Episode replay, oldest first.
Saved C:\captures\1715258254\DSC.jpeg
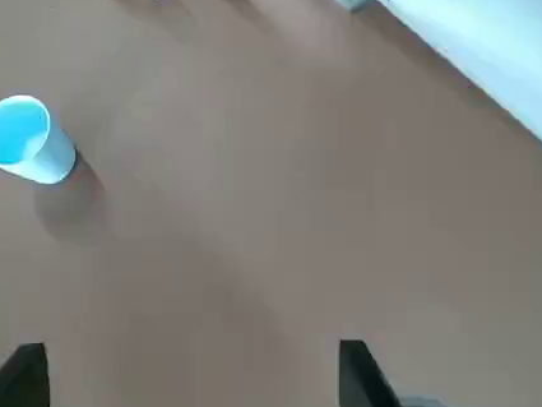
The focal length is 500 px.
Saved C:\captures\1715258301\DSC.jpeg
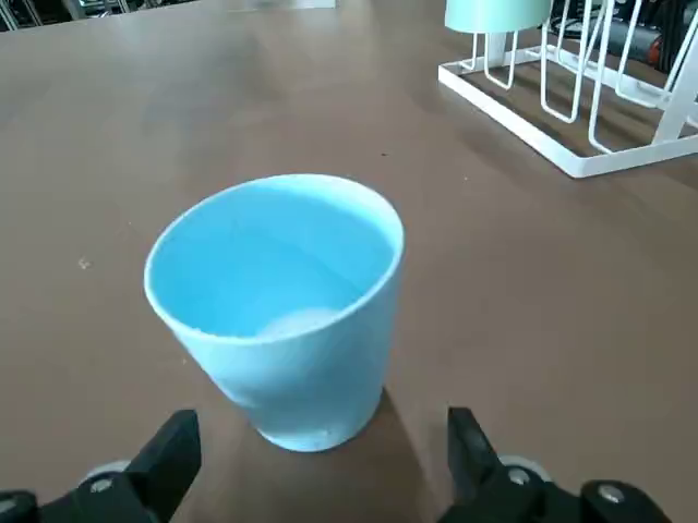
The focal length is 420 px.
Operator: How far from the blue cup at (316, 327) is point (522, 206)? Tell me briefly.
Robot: Straight-line distance, point (522, 206) to the blue cup at (316, 327): 210 mm.
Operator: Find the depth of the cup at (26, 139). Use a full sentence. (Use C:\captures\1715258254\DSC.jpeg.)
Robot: The distance between the lens and the cup at (26, 139) is 506 mm.
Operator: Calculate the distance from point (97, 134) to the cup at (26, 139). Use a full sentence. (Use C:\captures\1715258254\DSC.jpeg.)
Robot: In the real scene, point (97, 134) and the cup at (26, 139) are separated by 76 mm, point to point.
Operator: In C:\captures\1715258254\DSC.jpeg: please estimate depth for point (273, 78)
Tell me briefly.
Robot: The distance from the camera to point (273, 78) is 540 mm.
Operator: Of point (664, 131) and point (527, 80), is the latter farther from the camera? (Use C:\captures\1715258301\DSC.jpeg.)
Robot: yes
